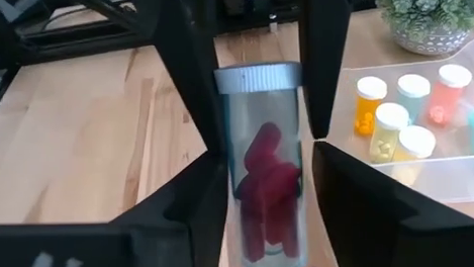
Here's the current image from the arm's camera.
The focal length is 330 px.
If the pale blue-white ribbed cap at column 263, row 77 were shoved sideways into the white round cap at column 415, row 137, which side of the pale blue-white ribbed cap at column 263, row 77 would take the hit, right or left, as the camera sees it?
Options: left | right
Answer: right
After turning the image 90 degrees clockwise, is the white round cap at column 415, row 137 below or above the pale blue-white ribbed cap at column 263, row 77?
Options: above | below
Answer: below
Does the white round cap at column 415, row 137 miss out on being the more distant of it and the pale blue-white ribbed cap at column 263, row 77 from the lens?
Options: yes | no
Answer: no
